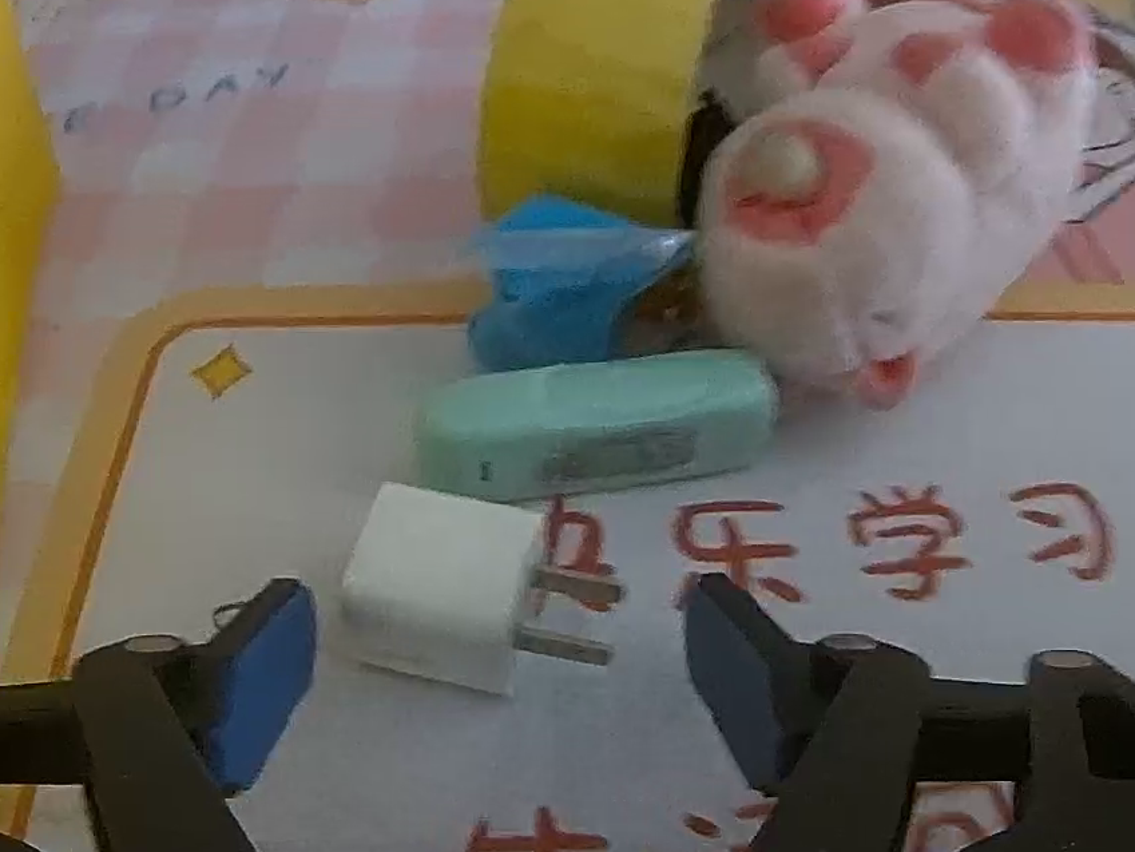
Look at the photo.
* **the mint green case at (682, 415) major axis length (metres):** 0.07
